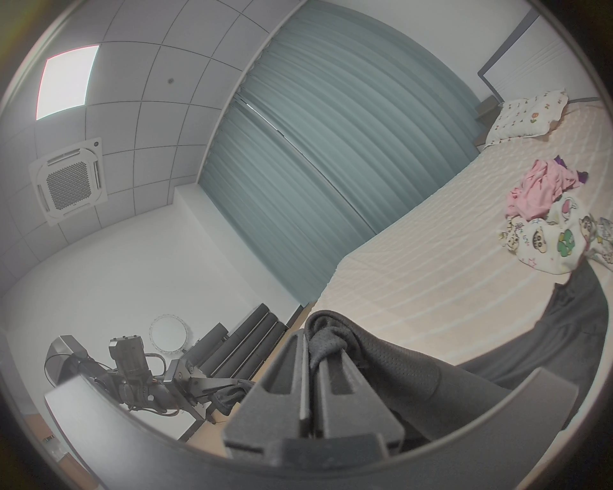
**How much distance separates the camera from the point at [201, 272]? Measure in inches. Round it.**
~88 in.

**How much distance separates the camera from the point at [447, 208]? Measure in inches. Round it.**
~27 in.

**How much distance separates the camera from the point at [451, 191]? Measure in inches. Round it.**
~31 in.

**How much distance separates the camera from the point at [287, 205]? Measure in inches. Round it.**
~79 in.

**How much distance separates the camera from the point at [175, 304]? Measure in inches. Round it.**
~69 in.

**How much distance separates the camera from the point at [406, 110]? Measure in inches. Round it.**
~42 in.

